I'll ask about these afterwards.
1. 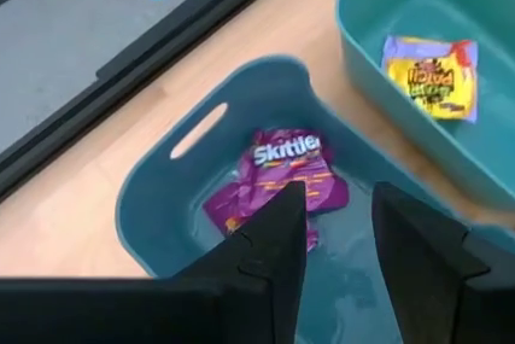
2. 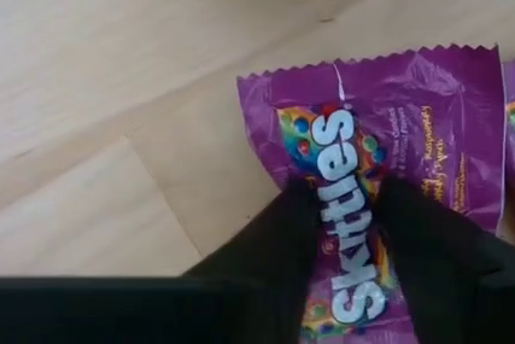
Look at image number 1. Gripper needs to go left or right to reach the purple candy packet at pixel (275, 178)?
left
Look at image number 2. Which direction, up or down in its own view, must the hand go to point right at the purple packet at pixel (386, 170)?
up
